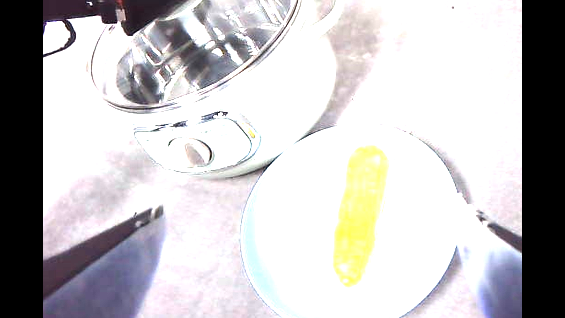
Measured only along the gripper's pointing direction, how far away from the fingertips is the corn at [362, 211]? The remaining forward travel before the fingers are even with the corn at [362, 211] is 19.1 centimetres.
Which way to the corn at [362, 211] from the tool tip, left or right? Relative to my fingers, the corn at [362, 211] is on my right.
